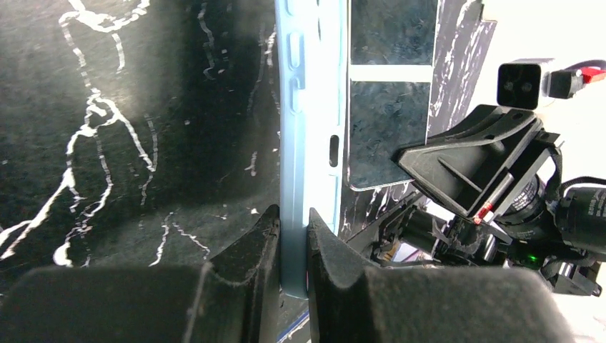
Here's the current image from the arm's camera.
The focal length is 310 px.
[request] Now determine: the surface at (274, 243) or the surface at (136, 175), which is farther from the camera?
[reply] Comparing the surface at (274, 243) with the surface at (136, 175), the object at greater depth is the surface at (136, 175).
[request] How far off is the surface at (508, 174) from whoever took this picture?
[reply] The camera is separated from the surface at (508, 174) by 24.8 cm.
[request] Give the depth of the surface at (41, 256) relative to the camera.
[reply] In this image, the depth of the surface at (41, 256) is roughly 11.5 cm.
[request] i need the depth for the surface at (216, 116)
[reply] The z-distance from the camera to the surface at (216, 116) is 15.4 cm.
